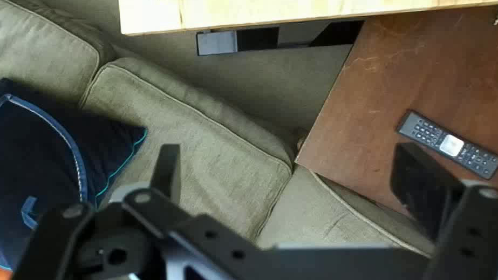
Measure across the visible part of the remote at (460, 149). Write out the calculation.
Real size ≈ 18.9 cm
Endpoints: (403, 119), (496, 169)
Size in the image = √((496 − 403)² + (169 − 119)²) = 106 px
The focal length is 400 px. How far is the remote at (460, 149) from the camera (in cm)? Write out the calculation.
Distance = focal length × real size ÷ size in the image = 400 × 18.9 ÷ 106 = 71.3 cm
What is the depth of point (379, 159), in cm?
79.6
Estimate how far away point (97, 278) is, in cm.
11.1
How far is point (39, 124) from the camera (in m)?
0.995
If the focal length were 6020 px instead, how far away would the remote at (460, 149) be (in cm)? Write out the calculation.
Distance = focal length × real size ÷ size in the image = 6020 × 18.9 ÷ 106 = 1073.4 cm
